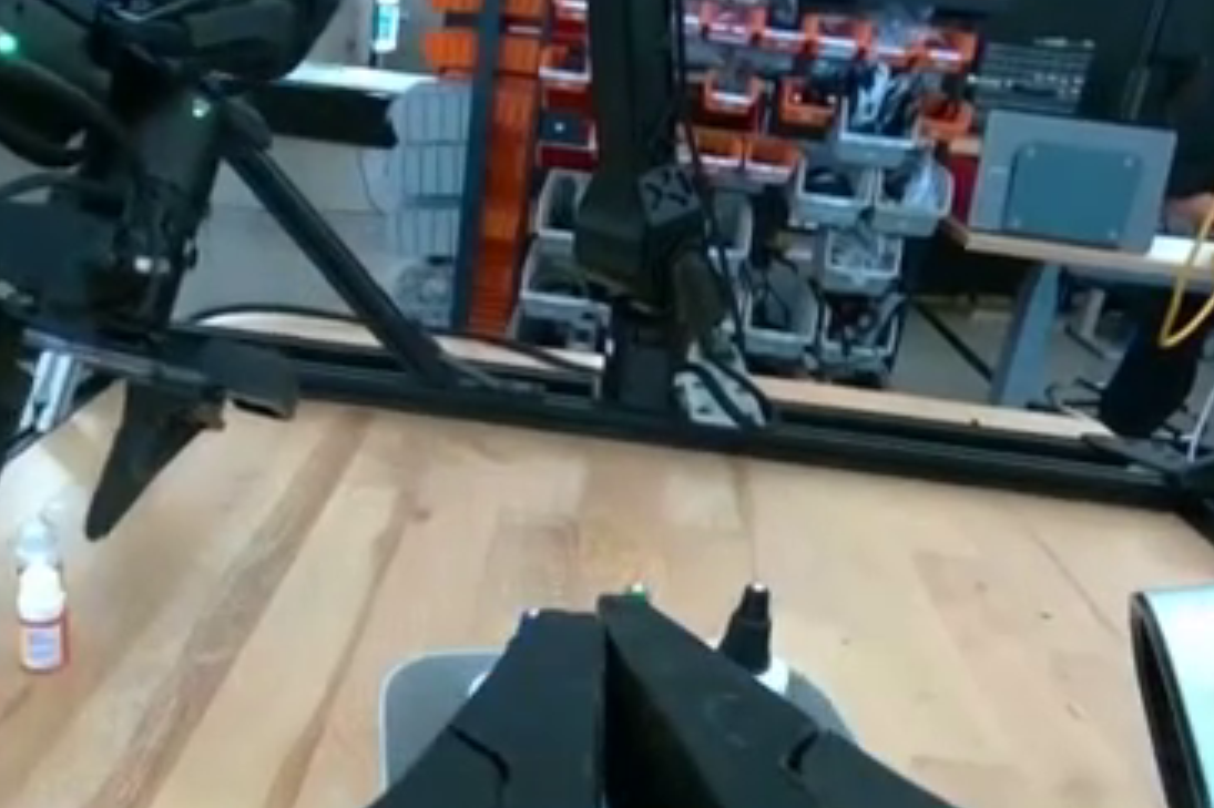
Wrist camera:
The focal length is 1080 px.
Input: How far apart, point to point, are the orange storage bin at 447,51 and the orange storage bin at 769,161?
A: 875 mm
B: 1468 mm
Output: A
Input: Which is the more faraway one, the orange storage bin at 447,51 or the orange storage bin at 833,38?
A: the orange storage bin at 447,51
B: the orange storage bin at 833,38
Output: A
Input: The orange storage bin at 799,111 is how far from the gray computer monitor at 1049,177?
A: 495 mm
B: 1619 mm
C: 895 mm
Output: A
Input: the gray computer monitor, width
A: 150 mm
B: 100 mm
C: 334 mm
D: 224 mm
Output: D
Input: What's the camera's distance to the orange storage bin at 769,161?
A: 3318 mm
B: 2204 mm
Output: B
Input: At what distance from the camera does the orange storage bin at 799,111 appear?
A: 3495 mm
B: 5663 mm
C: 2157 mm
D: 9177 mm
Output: C
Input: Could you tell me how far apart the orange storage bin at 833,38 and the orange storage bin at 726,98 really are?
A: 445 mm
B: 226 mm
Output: B
